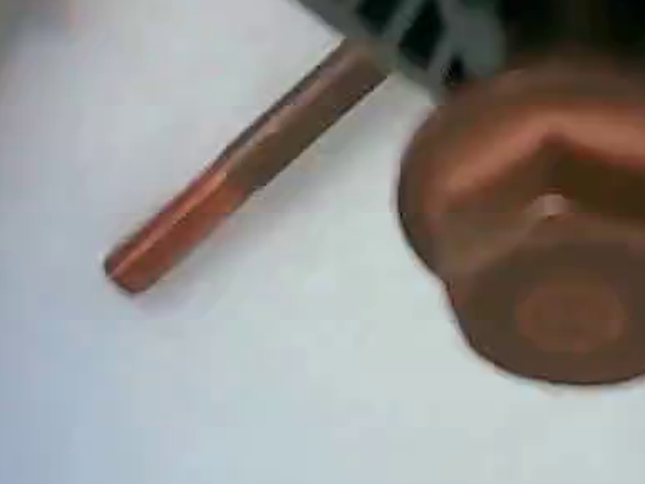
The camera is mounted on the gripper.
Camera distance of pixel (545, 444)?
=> I'd say 27.9 centimeters.
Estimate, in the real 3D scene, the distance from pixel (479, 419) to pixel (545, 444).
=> It comes to 2.6 centimeters.
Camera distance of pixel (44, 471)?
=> Estimated at 30.0 centimeters.
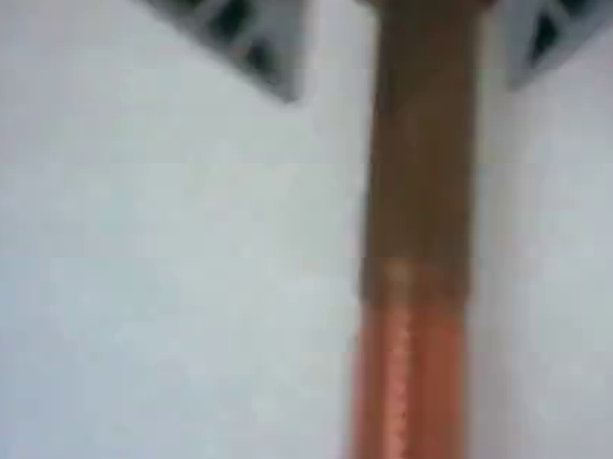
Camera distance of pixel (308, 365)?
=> I'd say 19.1 centimeters.
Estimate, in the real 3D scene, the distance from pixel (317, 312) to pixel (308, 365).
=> It comes to 1.8 centimeters.
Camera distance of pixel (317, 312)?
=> Estimated at 18.4 centimeters.
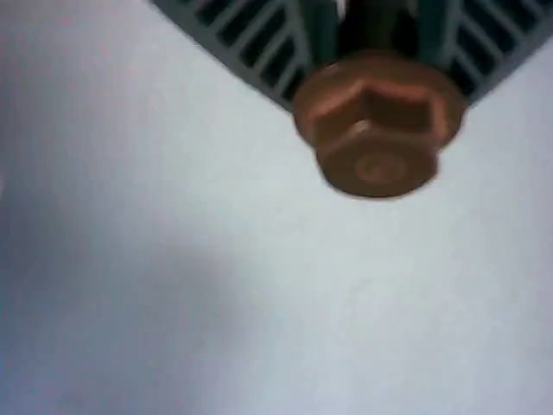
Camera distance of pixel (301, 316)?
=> I'd say 27.3 centimeters.
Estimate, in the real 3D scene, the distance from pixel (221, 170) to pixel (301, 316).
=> It comes to 11.8 centimeters.
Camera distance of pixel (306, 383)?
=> Estimated at 27.3 centimeters.
